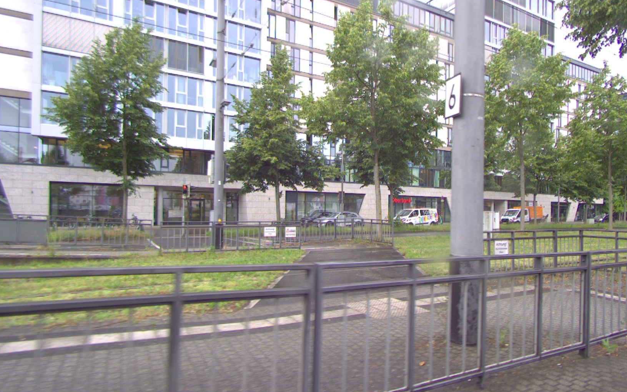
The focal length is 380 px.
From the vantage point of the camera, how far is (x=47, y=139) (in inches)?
1344

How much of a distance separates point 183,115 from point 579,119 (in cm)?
3205

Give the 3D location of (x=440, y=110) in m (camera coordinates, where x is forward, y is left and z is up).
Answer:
(3.85, -1.32, 0.85)

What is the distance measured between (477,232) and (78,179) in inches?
1450

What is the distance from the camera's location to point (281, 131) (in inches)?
1073

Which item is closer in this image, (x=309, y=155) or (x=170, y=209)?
(x=309, y=155)

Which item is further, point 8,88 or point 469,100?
point 8,88

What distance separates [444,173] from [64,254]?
3511 cm

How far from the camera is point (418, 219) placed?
109 ft

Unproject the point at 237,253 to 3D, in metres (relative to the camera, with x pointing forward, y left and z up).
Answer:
(10.91, 2.13, -1.57)

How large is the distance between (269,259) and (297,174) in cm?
2006

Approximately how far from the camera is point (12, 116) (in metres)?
33.2

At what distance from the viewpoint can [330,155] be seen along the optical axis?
1755 inches

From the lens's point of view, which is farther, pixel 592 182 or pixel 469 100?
pixel 592 182

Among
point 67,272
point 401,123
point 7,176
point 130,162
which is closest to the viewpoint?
point 67,272

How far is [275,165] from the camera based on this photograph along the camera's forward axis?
27322 mm

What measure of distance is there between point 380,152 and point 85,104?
52.3 ft

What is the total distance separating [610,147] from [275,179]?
23.7 m

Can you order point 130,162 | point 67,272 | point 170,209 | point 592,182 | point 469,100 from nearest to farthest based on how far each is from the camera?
point 469,100 → point 67,272 → point 130,162 → point 170,209 → point 592,182

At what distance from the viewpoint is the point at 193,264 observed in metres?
8.77

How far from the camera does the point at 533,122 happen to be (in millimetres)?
21255

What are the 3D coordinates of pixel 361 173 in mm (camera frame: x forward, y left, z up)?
(30805, -3985, 1786)

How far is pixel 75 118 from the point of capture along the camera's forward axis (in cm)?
2237
